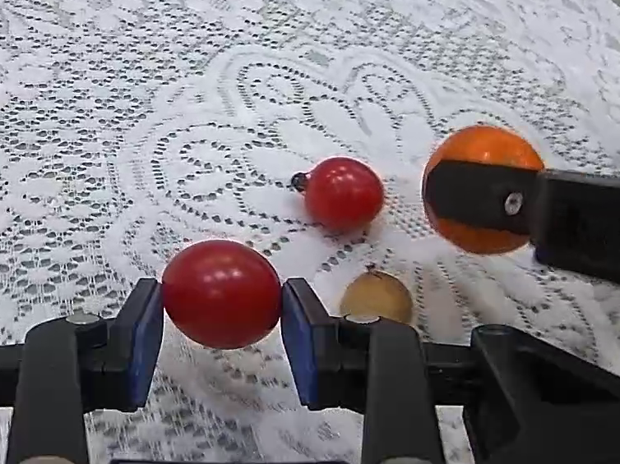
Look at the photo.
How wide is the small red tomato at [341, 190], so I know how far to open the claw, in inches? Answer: The real width of the small red tomato at [341, 190] is roughly 1.2 in.
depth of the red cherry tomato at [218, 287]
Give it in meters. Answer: The red cherry tomato at [218, 287] is at a depth of 0.143 m.
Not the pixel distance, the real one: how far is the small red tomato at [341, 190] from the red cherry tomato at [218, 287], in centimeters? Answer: The estimated distance from the red cherry tomato at [218, 287] to the small red tomato at [341, 190] is 10.6 cm.
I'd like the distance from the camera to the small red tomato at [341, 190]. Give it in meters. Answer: The camera sees the small red tomato at [341, 190] at a depth of 0.237 m.
